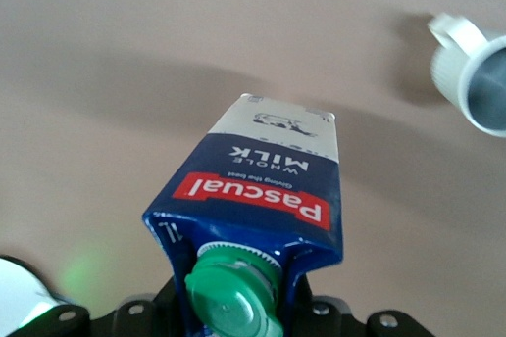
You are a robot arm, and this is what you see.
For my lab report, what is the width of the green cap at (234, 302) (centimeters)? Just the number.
2.8
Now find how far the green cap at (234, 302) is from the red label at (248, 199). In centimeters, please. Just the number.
3.1
